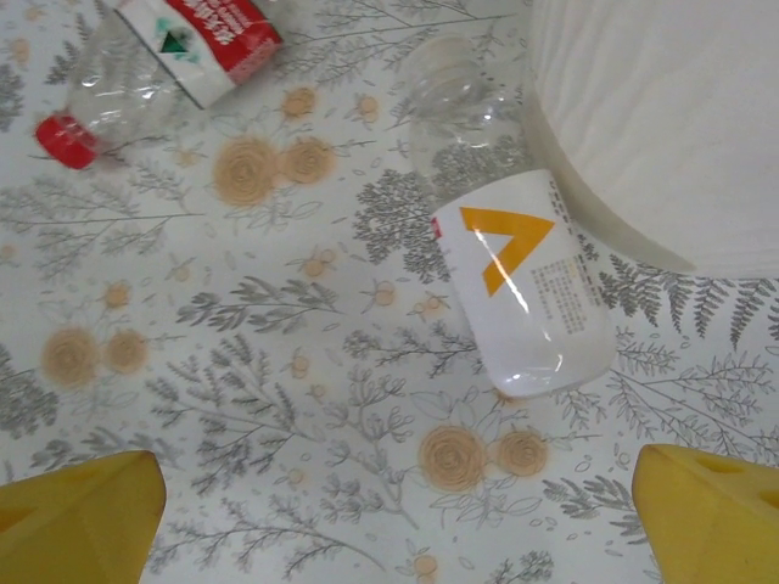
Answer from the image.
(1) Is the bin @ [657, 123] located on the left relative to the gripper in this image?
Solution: No
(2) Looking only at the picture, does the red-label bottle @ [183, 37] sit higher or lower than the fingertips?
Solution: Higher
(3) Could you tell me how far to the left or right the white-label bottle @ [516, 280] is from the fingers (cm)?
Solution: 5.6 cm right
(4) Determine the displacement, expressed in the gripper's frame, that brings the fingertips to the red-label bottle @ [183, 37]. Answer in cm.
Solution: 12.3 cm left, 9.0 cm up, 24.5 cm forward
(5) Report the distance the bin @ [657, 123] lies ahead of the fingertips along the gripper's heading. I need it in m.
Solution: 0.070 m
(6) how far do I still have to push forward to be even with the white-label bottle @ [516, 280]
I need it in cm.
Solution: 12.8 cm
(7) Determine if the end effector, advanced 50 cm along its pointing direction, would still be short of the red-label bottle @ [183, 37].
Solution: No
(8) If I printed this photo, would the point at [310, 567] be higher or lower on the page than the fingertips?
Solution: Lower
